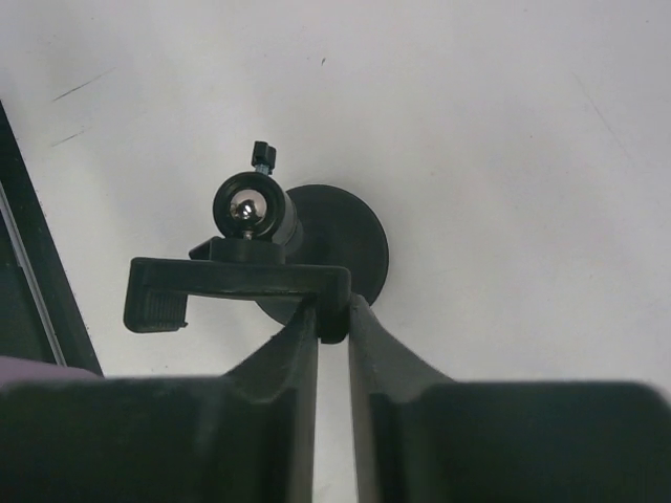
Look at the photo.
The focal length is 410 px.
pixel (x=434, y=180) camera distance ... 13 inches
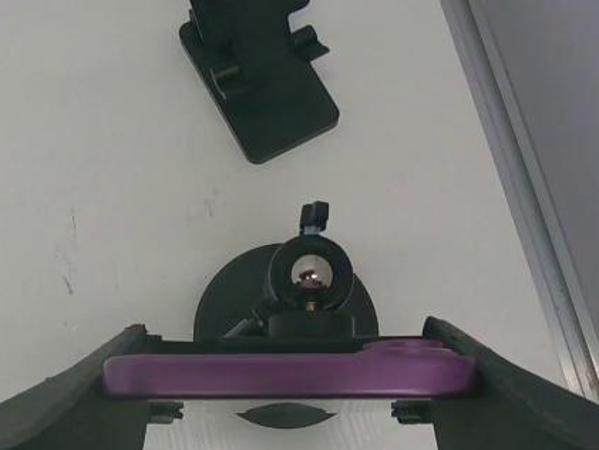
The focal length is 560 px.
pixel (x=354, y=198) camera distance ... 15 inches
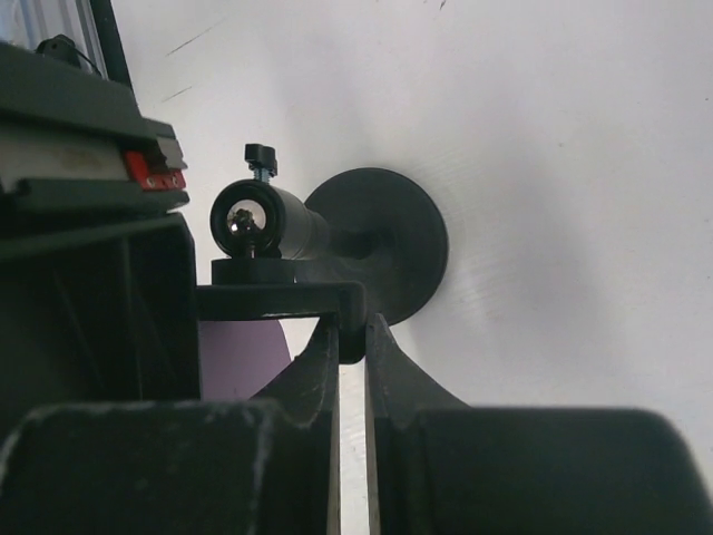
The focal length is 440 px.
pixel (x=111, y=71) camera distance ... 16 inches
